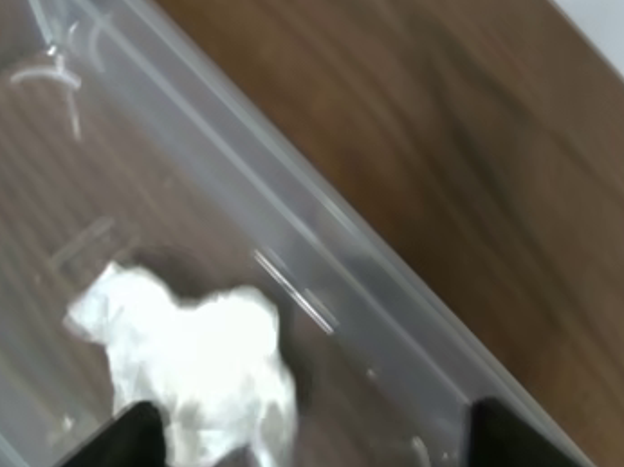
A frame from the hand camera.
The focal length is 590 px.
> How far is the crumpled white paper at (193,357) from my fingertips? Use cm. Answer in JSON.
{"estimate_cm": 16.3}
